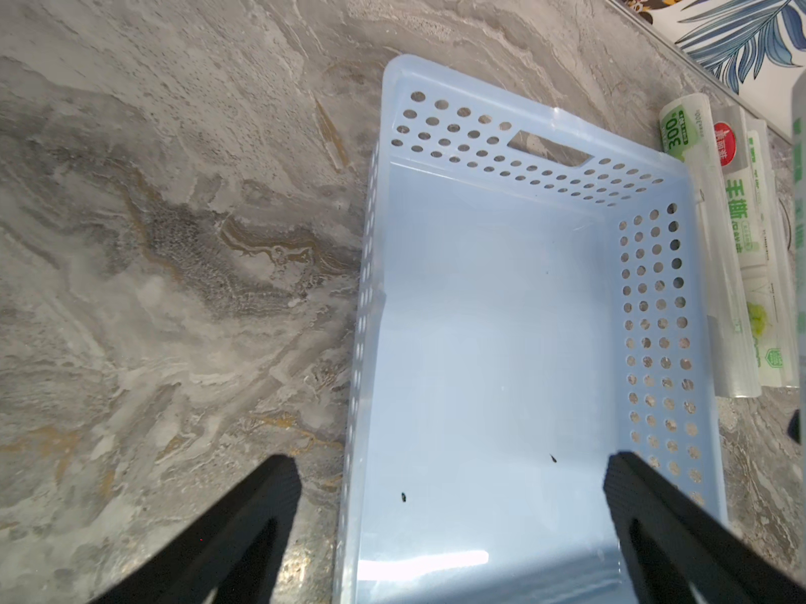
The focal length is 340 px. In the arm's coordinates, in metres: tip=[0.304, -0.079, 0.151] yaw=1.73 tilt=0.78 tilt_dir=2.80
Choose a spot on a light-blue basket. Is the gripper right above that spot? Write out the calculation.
Light-blue basket: pixel (532, 343)
Where the gripper would land: (361, 409)
Gap right in the image ~ 0.135 m
Gap up in the image ~ 0.041 m
Image right, in the arm's axes = (cos(yaw), sin(yaw)) = (cos(1.73), sin(1.73)) = (-0.159, 0.987)
Image up, in the arm's axes = (-sin(yaw), cos(yaw)) = (-0.987, -0.159)
Move = gap right * image right + gap up * image up = 0.135 * (-0.159, 0.987) + 0.041 * (-0.987, -0.159) = (-0.062, 0.127) m
Target = tip + move = (0.304, -0.079) + (-0.062, 0.127) = (0.242, 0.048) m
Length of the move = sqrt((-0.062)**2 + 0.127**2) = 0.141 m
Lined up (within 0.02 m)? 0.141 >= 0.02, so no
